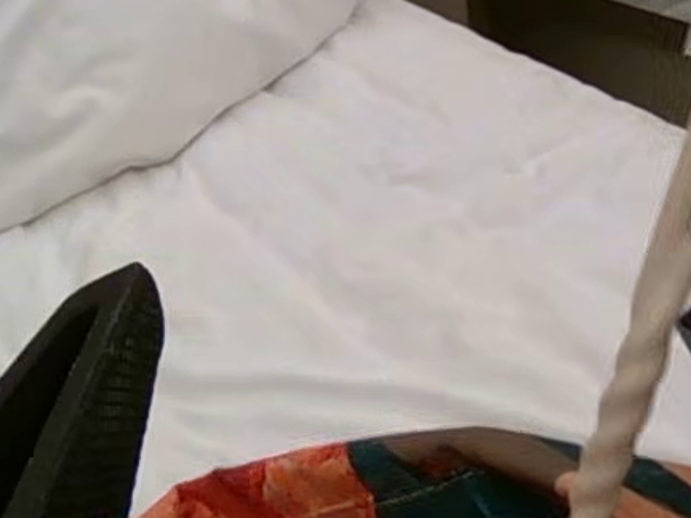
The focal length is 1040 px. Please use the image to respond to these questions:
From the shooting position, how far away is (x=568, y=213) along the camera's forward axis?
707 millimetres

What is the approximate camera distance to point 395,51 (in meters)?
0.983

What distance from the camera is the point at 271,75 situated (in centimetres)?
96.2

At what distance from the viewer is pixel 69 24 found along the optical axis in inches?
33.41

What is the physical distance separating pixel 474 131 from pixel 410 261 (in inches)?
6.86

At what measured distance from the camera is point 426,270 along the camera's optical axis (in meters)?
0.683

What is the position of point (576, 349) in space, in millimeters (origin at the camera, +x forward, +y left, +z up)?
(589, -134, -53)

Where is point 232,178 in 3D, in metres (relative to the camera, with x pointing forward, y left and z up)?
(0.846, 0.087, 0.062)

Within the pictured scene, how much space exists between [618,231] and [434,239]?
0.407 feet

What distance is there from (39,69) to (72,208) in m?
0.109

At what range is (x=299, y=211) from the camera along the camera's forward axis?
77.7 centimetres

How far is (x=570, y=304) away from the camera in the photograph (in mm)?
624

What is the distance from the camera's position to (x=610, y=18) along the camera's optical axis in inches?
67.81

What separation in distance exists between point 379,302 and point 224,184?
0.225m

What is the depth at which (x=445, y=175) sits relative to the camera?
2.554ft

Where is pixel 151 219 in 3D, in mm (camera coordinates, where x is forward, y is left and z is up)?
(814, 146, 28)
